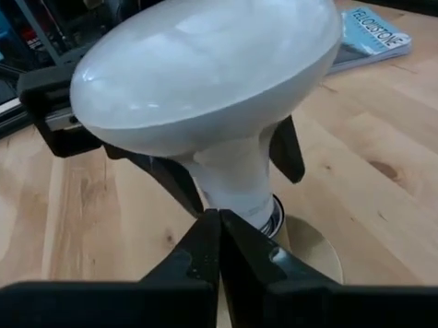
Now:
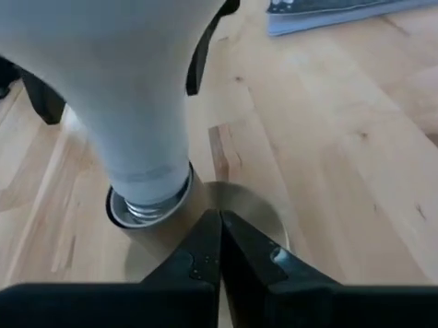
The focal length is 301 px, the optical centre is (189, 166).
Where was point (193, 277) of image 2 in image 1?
on the gripper
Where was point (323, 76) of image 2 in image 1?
hidden
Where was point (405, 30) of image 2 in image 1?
[332, 89]
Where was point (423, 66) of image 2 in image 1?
[353, 114]
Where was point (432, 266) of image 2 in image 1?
[401, 253]
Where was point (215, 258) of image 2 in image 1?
on the gripper
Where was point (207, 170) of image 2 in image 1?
hidden
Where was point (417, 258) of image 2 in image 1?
[390, 249]
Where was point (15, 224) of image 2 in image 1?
hidden
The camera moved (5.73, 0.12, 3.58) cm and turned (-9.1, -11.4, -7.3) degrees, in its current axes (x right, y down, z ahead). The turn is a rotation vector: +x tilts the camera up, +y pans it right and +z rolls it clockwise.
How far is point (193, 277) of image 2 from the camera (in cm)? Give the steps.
Match in image 1: it moves with the camera, so can't triangulate
Estimated depth ~ 5.9 cm
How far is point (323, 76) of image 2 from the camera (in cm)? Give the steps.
Match in image 1: hidden, so can't triangulate
Estimated depth ~ 24.4 cm
